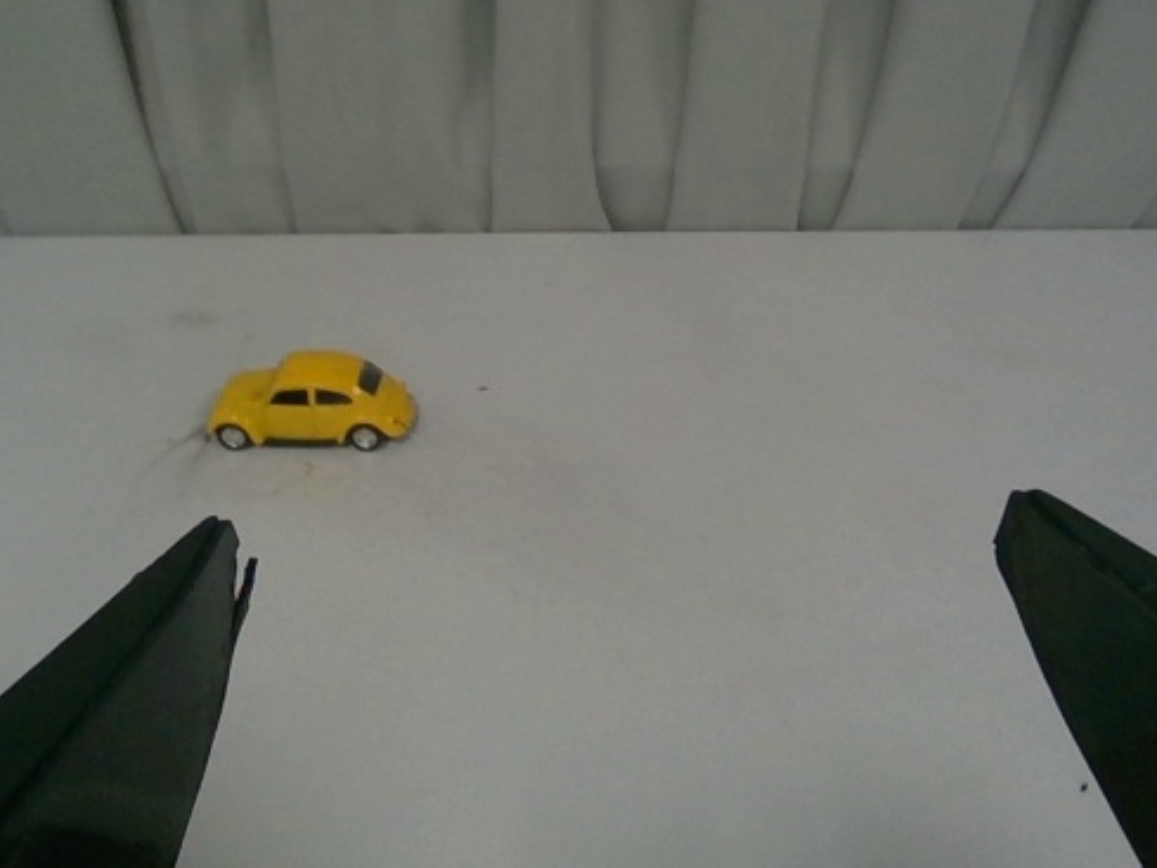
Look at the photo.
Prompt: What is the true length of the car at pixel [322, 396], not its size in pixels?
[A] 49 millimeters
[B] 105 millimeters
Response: B

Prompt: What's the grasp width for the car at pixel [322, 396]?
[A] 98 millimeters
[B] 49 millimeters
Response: B

